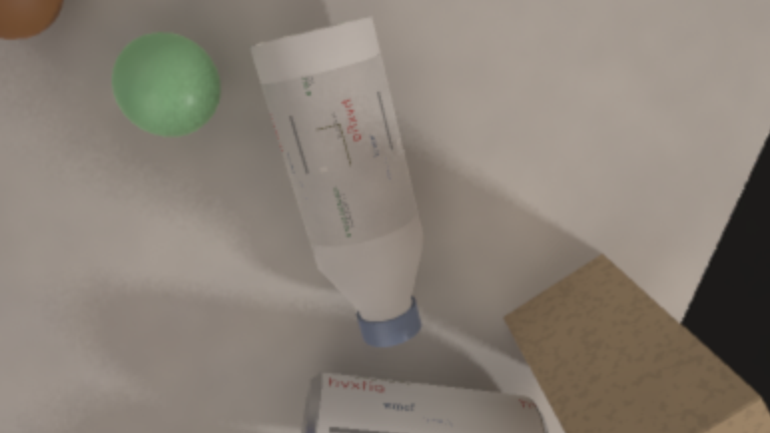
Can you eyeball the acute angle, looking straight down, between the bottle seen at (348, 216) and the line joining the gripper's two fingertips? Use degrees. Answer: 77 deg
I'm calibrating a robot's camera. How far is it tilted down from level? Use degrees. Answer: 72 deg
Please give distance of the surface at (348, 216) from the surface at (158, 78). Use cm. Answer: 9.1cm
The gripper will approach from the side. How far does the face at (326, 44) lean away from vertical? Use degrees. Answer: 78 deg
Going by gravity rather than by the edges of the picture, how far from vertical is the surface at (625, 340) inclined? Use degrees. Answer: 0 deg
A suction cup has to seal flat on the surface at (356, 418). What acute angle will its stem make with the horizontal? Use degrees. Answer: 32 deg
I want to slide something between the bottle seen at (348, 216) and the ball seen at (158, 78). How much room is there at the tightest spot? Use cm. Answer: 1.7cm
